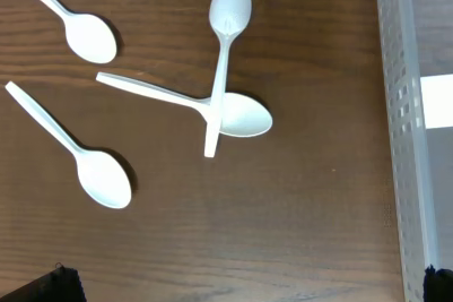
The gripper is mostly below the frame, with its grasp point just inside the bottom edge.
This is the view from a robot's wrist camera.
In order to align with the white label, should the arm translate left or right? -> right
How far laterally do the gripper fingers have to travel to be aligned with the white utensil at column 102, row 174? No need to be exact. -> 13 centimeters left
Sideways, where's the handle at column 34, row 109 compared to the fingertips? No need to be exact. -> 20 centimeters left
In the direction the gripper is pointing, how far off is the handle at column 34, row 109? No need to be exact. -> 25 centimeters
How far ahead of your fingertips is the white utensil at column 102, row 174, counting only the way the gripper faces? No need to be exact. -> 21 centimeters
Project the fingertip-to-white label vector onto the approach axis: how long is it? No need to be exact. -> 24 centimeters
